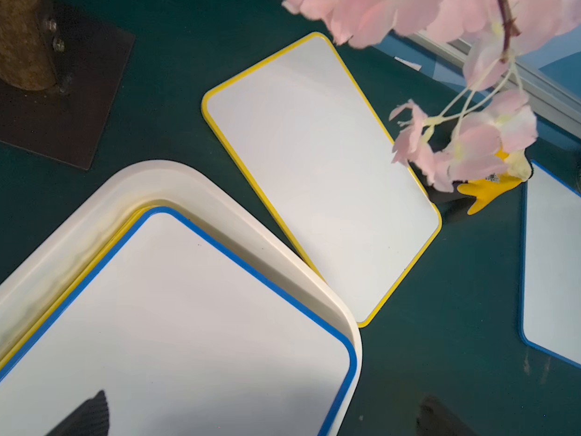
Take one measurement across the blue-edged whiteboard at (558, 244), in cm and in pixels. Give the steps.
Actual size ≈ 28.9 cm
Edge pixels: (557, 178), (561, 360)
Size in pixels = √((561 - 557)² + (360 - 178)²) = 182 px
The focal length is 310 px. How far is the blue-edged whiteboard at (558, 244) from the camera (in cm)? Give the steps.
Distance from the camera = focal length · actual size / size in pixels = 310 · 28.9 / 182 = 49.2 cm
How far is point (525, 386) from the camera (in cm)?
43.7
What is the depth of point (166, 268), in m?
0.246
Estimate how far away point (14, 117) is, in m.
0.264
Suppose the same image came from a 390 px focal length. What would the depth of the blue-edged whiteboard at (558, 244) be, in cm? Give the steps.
Distance from the camera = focal length · actual size / size in pixels = 390 · 28.9 / 182 = 61.9 cm
